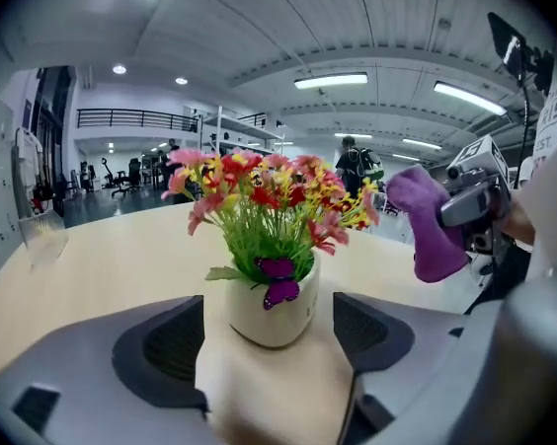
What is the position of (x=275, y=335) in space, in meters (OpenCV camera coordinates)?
(-0.003, 0.116, 0.130)

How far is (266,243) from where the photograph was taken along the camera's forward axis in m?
0.130

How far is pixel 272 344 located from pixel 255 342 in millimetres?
25

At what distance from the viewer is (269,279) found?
0.416ft

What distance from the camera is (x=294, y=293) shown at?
0.117 meters

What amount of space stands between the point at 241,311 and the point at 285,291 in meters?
0.056

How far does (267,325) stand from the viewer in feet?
0.417

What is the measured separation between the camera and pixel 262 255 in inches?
5.13

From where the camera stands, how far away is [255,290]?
0.409ft

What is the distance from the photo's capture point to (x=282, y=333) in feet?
0.433

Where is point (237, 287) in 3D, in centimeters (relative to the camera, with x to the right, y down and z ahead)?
(-4.0, 6.4, 13.5)

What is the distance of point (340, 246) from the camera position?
1.352 feet

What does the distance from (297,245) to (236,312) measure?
0.316 ft

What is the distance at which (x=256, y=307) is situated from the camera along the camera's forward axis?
0.126 meters

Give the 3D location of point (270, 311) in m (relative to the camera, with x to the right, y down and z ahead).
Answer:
(-0.007, 0.081, 0.124)
